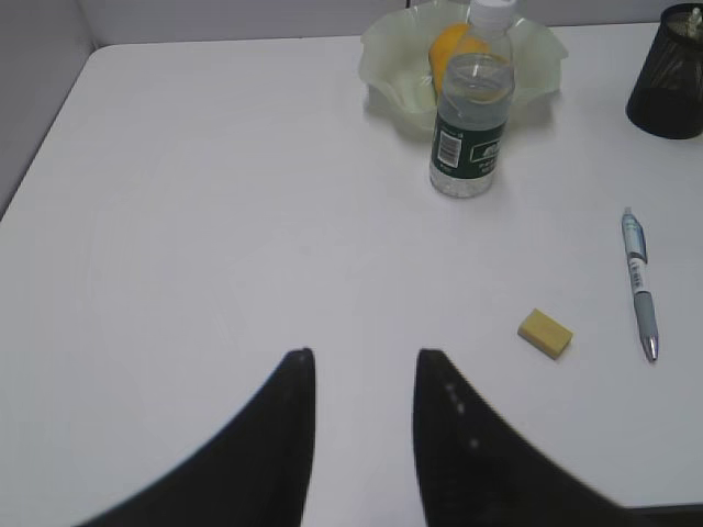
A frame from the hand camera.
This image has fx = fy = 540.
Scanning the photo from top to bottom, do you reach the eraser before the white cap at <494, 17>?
no
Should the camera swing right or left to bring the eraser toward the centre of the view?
right
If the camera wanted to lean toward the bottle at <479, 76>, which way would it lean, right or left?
right
